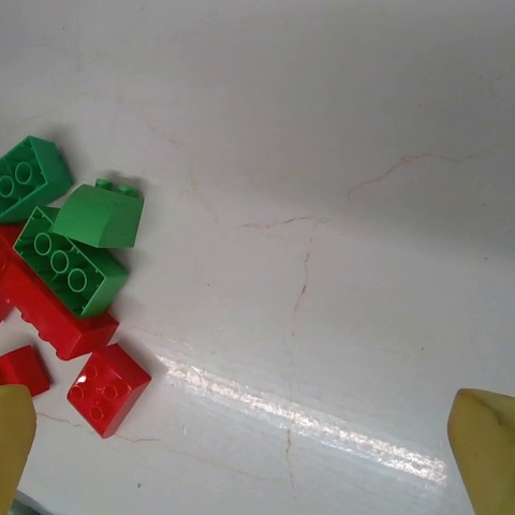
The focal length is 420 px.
### Please tell me the depth of the red brick as seen from the camera. In inches, please.
8.9 inches.

### Is the red brick located at the right of the gripper, in this picture? Yes or no?
No.

